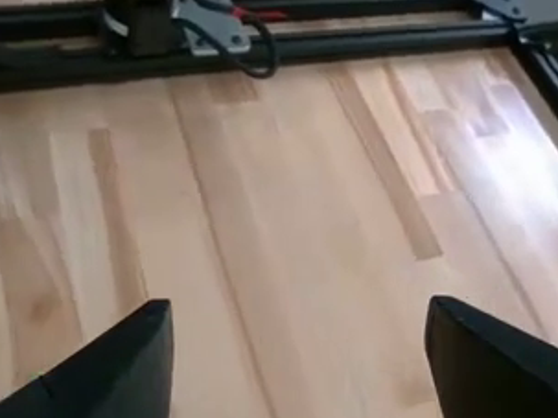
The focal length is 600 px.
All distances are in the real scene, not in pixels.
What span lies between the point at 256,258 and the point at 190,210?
5.9 cm

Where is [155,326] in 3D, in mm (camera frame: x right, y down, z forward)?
(-19, 18, 92)

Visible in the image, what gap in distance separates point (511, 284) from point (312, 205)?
0.160 m

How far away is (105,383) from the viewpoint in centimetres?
7.2

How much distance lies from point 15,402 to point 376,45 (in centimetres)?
52.4

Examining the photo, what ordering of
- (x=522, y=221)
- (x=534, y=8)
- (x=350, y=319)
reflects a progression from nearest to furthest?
(x=350, y=319)
(x=522, y=221)
(x=534, y=8)

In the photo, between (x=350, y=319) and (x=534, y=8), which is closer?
(x=350, y=319)

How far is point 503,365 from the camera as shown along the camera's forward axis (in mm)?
84

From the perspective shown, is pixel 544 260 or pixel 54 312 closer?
pixel 54 312

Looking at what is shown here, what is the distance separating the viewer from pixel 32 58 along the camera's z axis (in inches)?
17.60

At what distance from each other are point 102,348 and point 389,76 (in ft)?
1.648

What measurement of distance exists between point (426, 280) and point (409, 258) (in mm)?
20

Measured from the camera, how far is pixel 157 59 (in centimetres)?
47.3

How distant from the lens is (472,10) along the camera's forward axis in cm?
60.9

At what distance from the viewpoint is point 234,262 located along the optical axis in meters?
0.411

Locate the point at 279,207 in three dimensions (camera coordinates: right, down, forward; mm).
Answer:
(-1, -1, 445)

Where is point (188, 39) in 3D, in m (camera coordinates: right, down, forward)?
(-0.072, -0.134, 0.478)

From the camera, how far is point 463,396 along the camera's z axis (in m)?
0.096

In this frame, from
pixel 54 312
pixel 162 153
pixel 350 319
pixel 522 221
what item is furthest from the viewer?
pixel 522 221

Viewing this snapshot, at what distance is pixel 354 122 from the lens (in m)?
0.508

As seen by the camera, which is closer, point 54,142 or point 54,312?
point 54,312

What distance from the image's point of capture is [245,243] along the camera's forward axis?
0.421 metres

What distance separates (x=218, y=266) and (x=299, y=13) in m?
0.267
